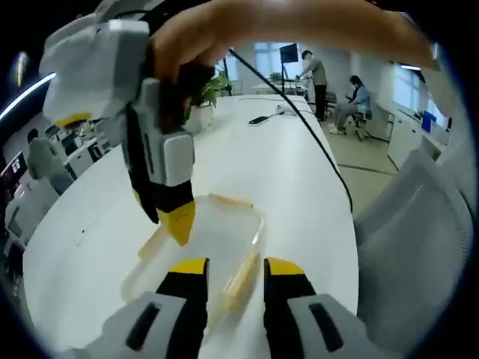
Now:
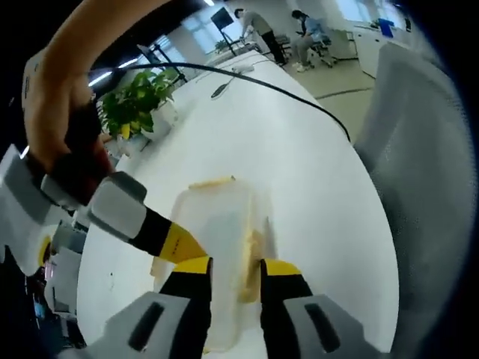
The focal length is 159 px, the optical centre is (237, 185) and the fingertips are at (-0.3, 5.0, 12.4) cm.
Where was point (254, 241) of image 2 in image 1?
[253, 265]
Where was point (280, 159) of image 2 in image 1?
[290, 206]
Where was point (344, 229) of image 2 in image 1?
[320, 282]
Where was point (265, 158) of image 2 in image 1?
[277, 199]
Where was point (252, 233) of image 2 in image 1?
[254, 257]
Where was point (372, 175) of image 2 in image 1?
[359, 248]
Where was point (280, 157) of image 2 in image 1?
[290, 204]
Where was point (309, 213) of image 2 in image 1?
[297, 259]
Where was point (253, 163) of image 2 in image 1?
[265, 199]
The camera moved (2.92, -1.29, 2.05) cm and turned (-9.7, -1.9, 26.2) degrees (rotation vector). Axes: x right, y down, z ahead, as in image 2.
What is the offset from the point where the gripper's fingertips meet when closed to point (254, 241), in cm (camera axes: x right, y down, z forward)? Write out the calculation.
In image 1: (253, 265)
Lens distortion: too large to triangulate
Depth by eye ≈ 13.0 cm
Right of the camera ≈ 1.4 cm
Down from the camera ≈ 4.9 cm
Offset = (right, down, depth) - fingertips = (1.4, 4.9, 13.0) - (-0.3, 5.0, 12.4) = (1.7, -0.1, 0.6) cm
Between the fingers? maybe
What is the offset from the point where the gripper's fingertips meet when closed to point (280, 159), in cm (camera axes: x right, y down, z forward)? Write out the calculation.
In image 1: (290, 206)
Lens distortion: too large to triangulate
Depth by eye ≈ 24.7 cm
Right of the camera ≈ 6.9 cm
Down from the camera ≈ -4.2 cm
Offset = (right, down, depth) - fingertips = (6.9, -4.2, 24.7) - (-0.3, 5.0, 12.4) = (7.2, -9.2, 12.3) cm
Between the fingers? no
